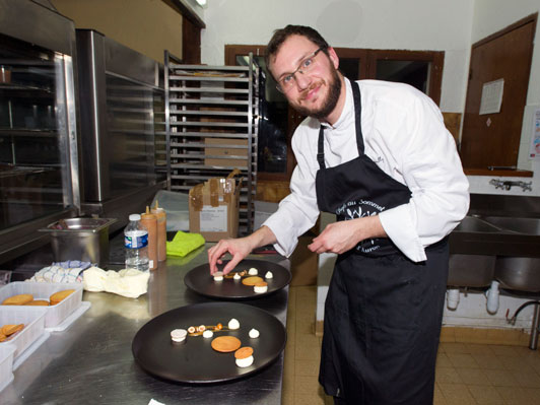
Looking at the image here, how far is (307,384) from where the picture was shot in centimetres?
247

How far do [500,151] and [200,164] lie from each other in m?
2.36

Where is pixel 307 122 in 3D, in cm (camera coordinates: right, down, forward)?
(16, -34, 165)

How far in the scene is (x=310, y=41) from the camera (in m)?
1.31

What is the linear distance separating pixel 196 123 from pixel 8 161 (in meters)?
1.58

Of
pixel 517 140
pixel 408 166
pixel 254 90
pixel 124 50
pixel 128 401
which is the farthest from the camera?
pixel 254 90

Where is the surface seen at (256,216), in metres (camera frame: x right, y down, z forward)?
(-0.13, 0.13, 3.67)

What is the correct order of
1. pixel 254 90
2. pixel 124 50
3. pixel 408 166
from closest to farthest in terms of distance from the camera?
pixel 408 166 → pixel 124 50 → pixel 254 90

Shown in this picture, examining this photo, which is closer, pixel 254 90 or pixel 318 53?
pixel 318 53

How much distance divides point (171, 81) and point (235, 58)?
82cm

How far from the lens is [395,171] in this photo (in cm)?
133

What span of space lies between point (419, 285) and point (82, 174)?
5.22 feet

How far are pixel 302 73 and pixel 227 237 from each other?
1126mm

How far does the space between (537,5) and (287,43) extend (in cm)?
233

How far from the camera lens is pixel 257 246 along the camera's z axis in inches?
59.3

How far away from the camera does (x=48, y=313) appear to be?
1.10m

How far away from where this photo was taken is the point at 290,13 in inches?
141

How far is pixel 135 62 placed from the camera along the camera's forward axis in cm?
237

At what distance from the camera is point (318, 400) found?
7.58 feet

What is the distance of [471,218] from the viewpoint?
2.71 m

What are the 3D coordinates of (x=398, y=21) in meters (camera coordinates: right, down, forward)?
(1.18, -1.66, 3.53)

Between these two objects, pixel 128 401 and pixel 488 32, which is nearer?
pixel 128 401
